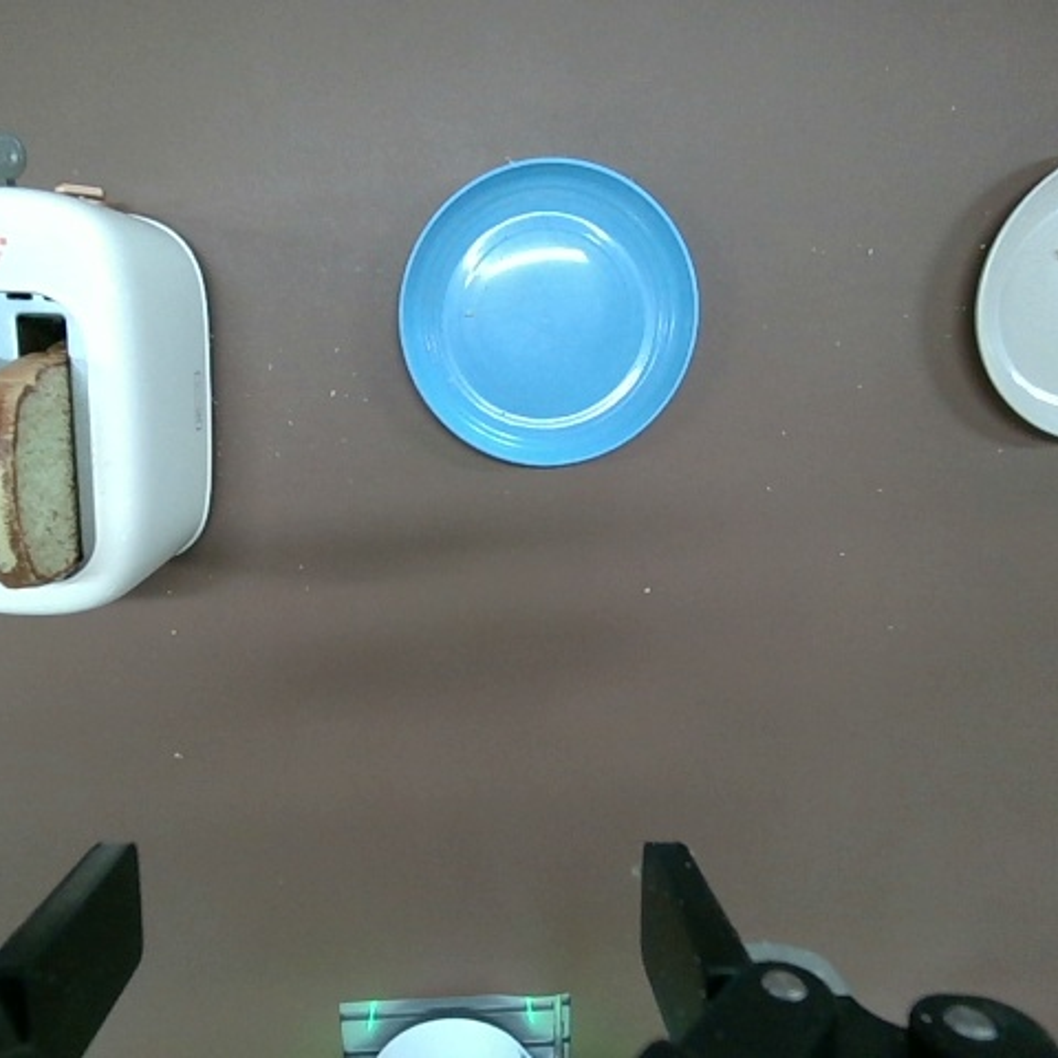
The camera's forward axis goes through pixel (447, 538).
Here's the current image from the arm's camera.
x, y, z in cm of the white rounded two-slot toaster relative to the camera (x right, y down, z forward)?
(-21.4, -13.3, 42.1)
